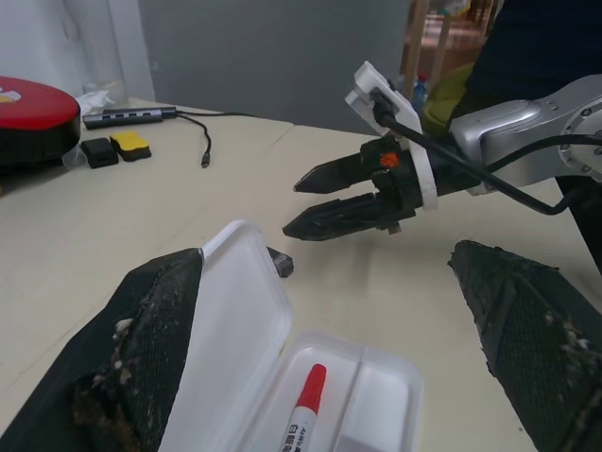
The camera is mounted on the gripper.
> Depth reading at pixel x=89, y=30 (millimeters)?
Approximately 622 millimetres.
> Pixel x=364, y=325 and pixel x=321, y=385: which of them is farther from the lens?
I think pixel x=364, y=325.
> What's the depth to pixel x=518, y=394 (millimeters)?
The camera is 74 millimetres from pixel x=518, y=394.
